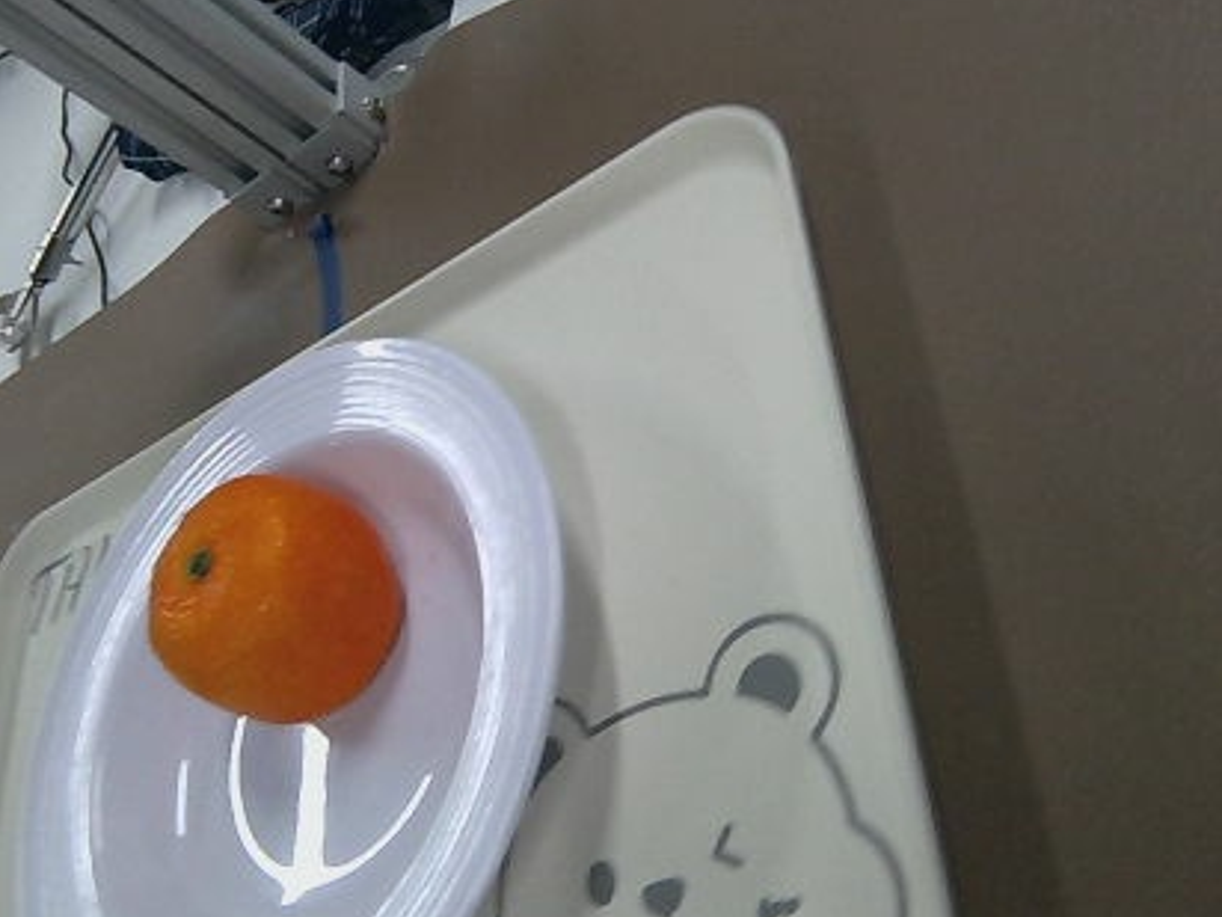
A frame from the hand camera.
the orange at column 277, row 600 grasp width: 7 cm
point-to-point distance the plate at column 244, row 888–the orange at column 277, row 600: 10 cm
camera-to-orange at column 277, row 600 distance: 38 cm
